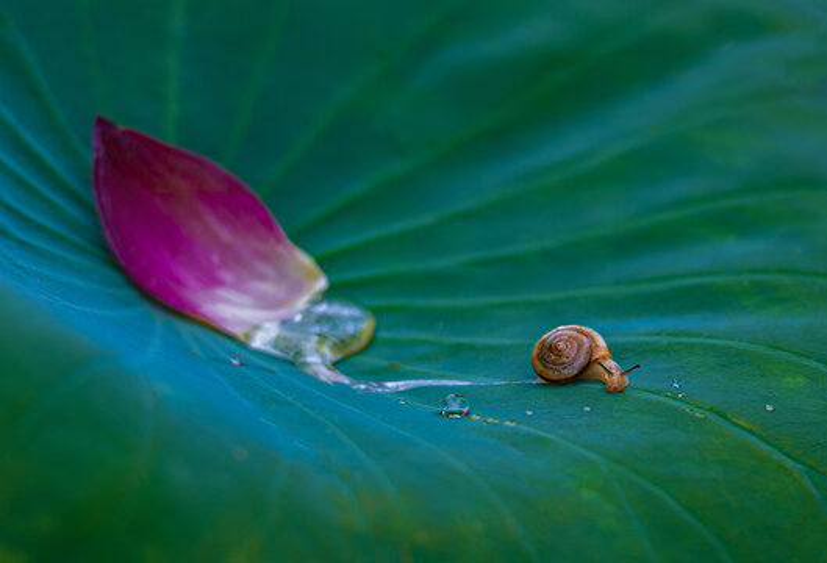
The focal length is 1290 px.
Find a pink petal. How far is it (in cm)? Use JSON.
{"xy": [196, 233], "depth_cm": 24.7}
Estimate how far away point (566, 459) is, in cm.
19.6
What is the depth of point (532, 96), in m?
0.284
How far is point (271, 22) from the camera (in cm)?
28.7
